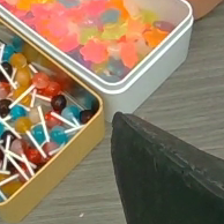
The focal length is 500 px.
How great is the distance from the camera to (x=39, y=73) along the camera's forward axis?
42.6 cm

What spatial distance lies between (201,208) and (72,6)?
0.384 m

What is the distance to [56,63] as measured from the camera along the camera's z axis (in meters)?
0.399

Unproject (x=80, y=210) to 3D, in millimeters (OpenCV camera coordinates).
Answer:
(-26, 76, 400)

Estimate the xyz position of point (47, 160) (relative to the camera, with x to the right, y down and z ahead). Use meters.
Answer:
(-0.052, 0.038, 0.405)

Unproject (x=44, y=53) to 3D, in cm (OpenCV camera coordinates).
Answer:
(-5.4, -4.7, 40.3)

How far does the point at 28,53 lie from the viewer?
0.440 m

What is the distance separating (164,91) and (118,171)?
0.981 ft

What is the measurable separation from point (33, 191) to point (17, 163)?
0.101 feet

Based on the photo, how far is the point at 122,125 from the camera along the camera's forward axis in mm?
145

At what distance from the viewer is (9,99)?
42.8 centimetres

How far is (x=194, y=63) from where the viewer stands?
1.497 feet

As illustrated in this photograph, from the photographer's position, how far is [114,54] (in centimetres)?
43.8

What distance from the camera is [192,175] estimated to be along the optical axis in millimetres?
104

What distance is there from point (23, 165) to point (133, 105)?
0.102 meters

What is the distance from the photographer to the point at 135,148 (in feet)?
0.445
